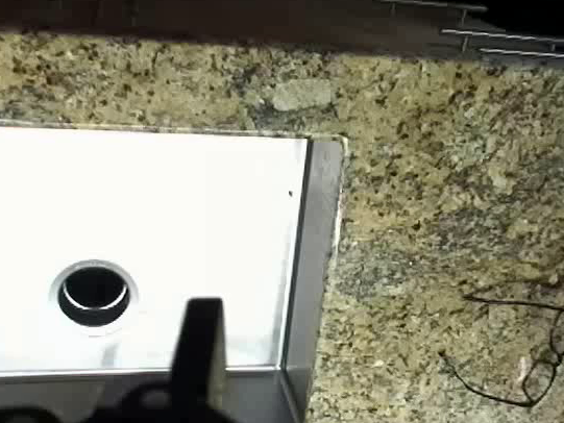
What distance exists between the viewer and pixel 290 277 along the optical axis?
3.365ft

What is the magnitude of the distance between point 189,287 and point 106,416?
2.952 feet

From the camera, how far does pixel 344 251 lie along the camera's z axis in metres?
0.848

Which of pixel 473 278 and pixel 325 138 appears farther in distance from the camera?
pixel 473 278

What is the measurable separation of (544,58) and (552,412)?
0.473 metres

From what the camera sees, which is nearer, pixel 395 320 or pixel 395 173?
pixel 395 173

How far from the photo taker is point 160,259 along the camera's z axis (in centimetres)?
98.6

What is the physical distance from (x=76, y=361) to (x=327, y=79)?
0.523m

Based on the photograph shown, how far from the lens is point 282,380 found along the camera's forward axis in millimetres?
1050

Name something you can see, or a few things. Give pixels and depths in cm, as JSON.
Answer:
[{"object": "sink", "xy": [92, 229], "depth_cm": 95.2}]

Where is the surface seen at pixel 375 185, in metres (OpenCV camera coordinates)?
(0.101, -0.027, 0.824)

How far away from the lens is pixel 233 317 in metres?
1.038

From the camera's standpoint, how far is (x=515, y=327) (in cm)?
93.7

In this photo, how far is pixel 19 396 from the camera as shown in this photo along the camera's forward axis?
3.157ft

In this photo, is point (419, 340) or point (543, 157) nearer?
point (543, 157)

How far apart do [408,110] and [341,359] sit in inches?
12.10

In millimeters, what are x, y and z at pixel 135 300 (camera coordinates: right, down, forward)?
(-193, 118, 1004)

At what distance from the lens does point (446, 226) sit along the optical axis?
862mm
